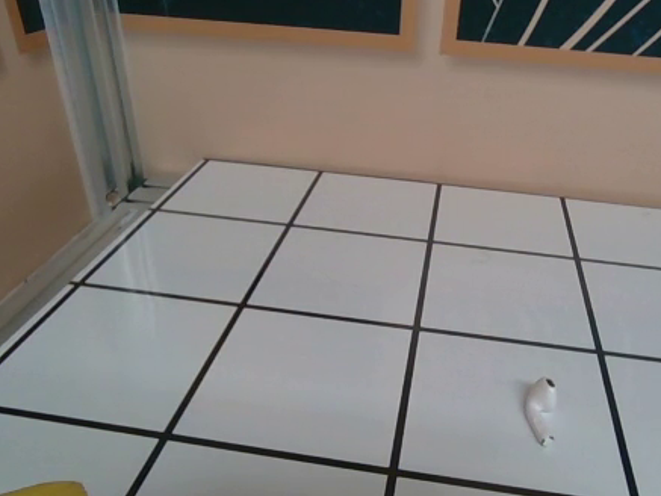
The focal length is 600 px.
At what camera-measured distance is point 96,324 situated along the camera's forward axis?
12.98 inches

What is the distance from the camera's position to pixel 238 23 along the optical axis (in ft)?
1.55

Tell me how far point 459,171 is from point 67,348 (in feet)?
1.05

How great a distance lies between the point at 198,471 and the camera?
24.3cm

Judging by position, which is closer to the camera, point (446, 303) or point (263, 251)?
point (446, 303)

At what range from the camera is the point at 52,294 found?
0.36 metres

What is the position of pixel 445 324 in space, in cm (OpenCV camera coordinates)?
(6.5, 4.3, 32.9)

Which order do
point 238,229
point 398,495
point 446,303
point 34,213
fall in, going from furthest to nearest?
point 34,213, point 238,229, point 446,303, point 398,495

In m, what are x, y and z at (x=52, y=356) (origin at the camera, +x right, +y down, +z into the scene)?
(-0.138, 0.054, 0.306)

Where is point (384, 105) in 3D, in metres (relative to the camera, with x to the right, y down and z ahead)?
(0.044, -0.111, 0.478)

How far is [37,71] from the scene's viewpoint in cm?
45.3

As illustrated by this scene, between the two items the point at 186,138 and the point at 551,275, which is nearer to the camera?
the point at 551,275

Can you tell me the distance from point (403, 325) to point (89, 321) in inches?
6.68

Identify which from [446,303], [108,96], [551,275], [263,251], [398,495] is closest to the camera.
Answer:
[398,495]

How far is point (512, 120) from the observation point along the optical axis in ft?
1.52

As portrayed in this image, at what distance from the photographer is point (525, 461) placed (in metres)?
0.24

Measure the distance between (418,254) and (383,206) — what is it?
7.4 centimetres

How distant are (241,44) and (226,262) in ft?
0.63

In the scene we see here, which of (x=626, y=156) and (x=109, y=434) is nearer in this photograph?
(x=109, y=434)

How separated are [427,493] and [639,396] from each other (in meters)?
0.12

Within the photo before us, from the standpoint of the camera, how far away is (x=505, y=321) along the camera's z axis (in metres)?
0.33

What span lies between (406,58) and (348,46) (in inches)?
1.74

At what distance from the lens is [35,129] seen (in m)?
0.46
